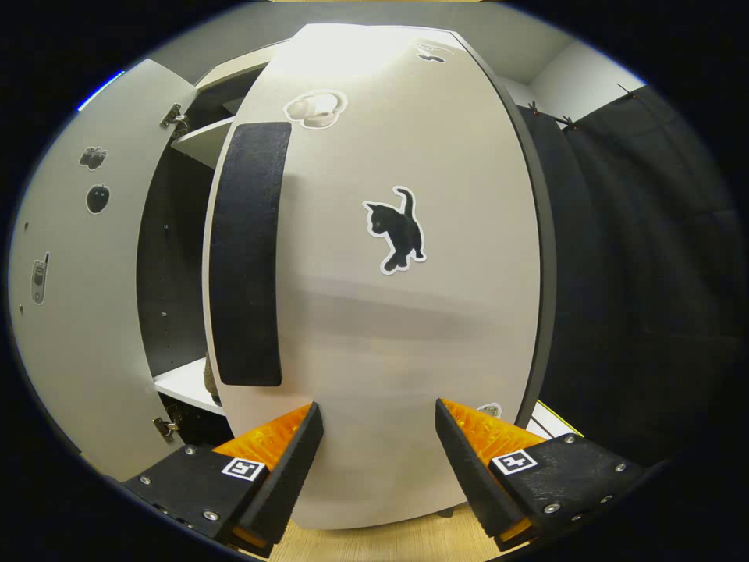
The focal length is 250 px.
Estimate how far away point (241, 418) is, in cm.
13.8
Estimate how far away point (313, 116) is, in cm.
13.2
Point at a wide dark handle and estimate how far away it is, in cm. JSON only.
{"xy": [250, 249], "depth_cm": 11.4}
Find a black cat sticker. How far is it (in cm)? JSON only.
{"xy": [398, 230], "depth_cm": 14.0}
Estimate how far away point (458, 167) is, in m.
0.141
